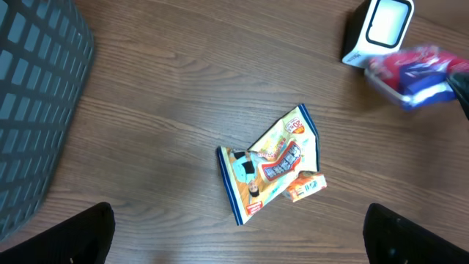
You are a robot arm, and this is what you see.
Along the approach direction, how far must the gripper still advance to reach the yellow packet @ (259, 172) in inches? No need to be exact. Number only.
Answer:
11
Must the end effector translate rightward to align with the yellow packet @ (259, 172)?
Answer:
Yes
